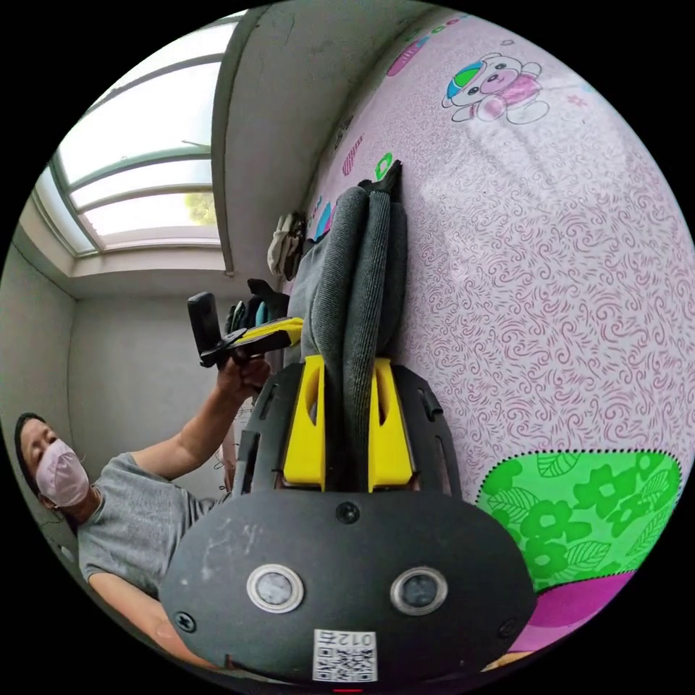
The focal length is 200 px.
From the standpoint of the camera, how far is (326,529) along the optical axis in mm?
40

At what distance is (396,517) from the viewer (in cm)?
4.2

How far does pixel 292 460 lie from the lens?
0.062 meters

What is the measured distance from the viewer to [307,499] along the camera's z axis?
0.151 ft

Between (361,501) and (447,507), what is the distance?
25mm

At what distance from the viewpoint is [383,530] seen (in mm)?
40

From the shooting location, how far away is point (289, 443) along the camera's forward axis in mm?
68

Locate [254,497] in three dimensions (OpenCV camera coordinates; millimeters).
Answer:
(-26, 40, 45)

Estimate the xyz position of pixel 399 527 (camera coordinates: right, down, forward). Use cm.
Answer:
(1.4, 4.5, 4.0)

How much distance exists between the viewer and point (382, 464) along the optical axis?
0.063 meters

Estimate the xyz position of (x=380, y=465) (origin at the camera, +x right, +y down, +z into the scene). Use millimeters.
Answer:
(12, 37, 62)

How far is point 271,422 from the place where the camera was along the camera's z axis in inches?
2.94

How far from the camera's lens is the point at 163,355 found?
1.752m

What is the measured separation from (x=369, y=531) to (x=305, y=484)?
0.026m
